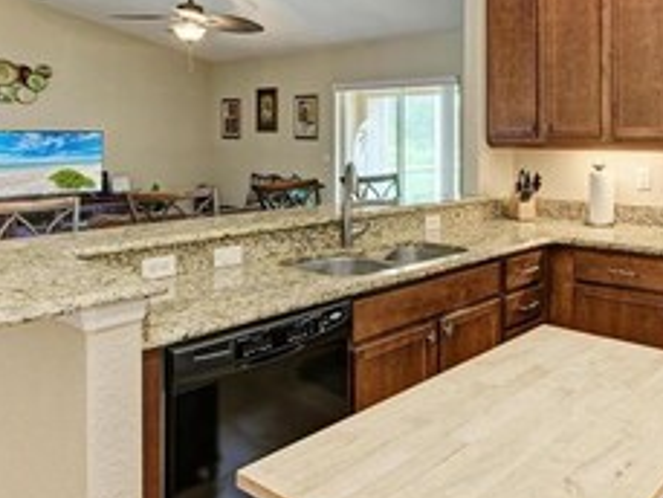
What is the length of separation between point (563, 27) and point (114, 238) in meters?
2.42

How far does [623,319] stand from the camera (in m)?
3.03

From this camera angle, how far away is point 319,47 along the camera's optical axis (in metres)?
8.31

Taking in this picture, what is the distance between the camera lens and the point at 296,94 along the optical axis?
347 inches

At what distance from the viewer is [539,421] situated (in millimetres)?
1298

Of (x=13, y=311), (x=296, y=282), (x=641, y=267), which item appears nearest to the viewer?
(x=13, y=311)

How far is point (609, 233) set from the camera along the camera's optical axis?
3.30 metres

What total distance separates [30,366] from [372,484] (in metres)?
1.18

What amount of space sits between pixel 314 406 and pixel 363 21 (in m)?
5.40

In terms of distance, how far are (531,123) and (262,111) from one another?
6413mm

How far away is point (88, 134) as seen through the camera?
29.4 ft

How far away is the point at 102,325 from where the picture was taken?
1721mm

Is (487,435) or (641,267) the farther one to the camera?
(641,267)

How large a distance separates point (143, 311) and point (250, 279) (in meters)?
0.73

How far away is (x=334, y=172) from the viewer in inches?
335

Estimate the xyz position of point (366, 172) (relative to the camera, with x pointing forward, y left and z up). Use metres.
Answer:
(8.31, -0.52, 1.03)

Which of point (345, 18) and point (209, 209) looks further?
point (209, 209)

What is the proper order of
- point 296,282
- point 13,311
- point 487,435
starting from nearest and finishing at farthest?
point 487,435 → point 13,311 → point 296,282

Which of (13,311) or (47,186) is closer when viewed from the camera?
(13,311)

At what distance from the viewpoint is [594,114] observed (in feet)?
10.6

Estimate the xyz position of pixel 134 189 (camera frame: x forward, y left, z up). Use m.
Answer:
(9.80, 2.58, 0.96)

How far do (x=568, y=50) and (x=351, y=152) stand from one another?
5.09 meters

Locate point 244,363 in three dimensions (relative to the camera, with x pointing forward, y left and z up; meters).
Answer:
(2.06, 0.21, -0.30)
